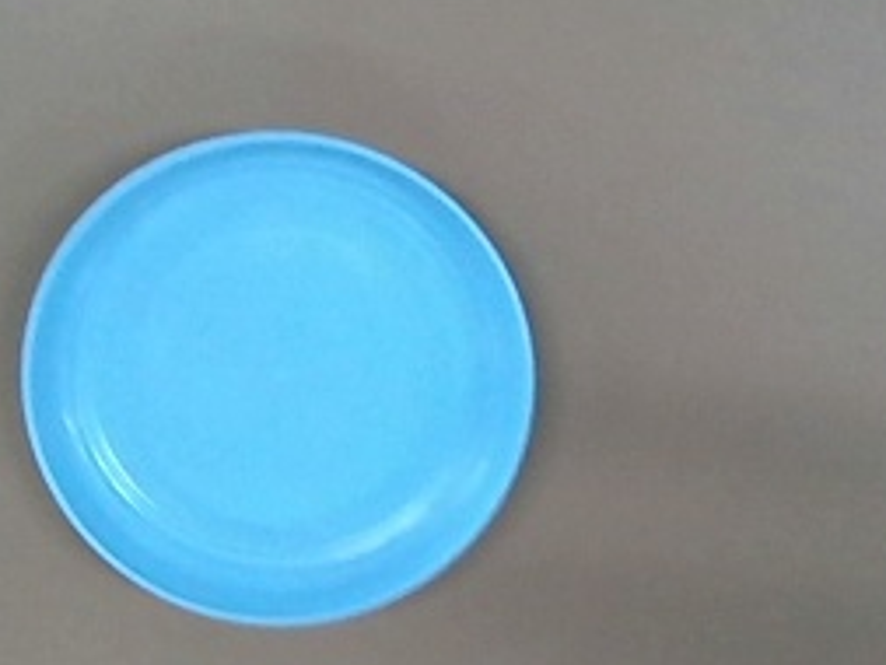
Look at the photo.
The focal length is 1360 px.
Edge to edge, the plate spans 199 millimeters.
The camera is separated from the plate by 541 millimeters.
